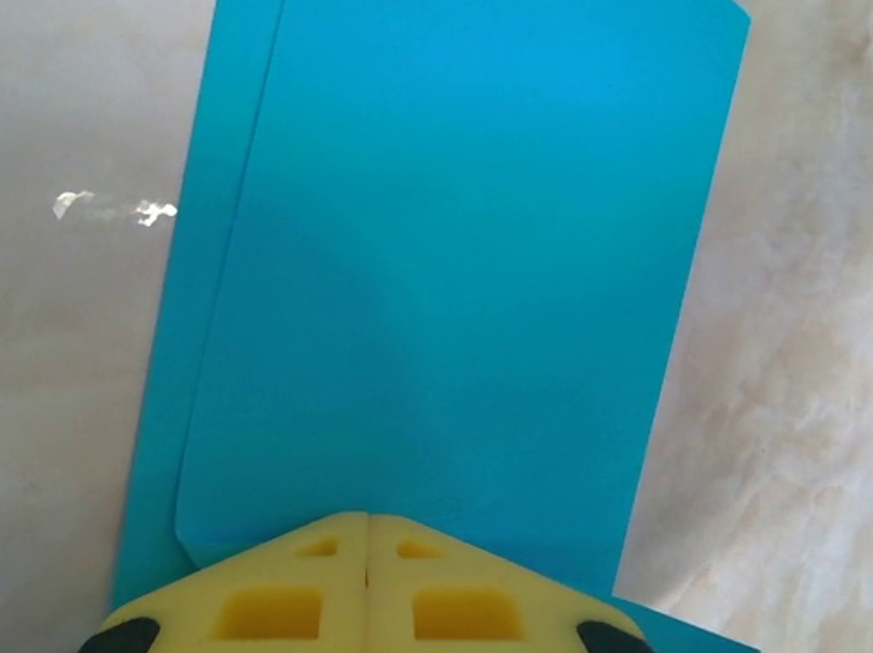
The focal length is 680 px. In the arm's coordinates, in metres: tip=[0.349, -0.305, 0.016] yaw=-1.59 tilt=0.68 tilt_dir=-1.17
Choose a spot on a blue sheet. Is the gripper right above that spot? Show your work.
Blue sheet: at (467, 95)
Going straight down, the gripper lands at: (360, 542)
Error right in the picture ≈ 0.017 m
Error up in the picture ≈ 0.061 m
Picture right, in the arm's axes = (cos(yaw), sin(yaw)) = (cos(-1.59), sin(-1.59)) = (-0.019, -1.000)
Picture up, in the arm's axes = (-sin(yaw), cos(yaw)) = (1.000, -0.019)
Move = error right · picture right + error up · picture up = 0.017 · (-0.019, -1.000) + 0.061 · (1.000, -0.019) = (0.061, -0.018) m
Goal = tip + move = (0.349, -0.305) + (0.061, -0.018) = (0.410, -0.323) m
Length of the move = √(0.061² + (-0.018)²) = 0.064 m
Lined up (within 0.02 m)? 0.064 ≥ 0.02, so no
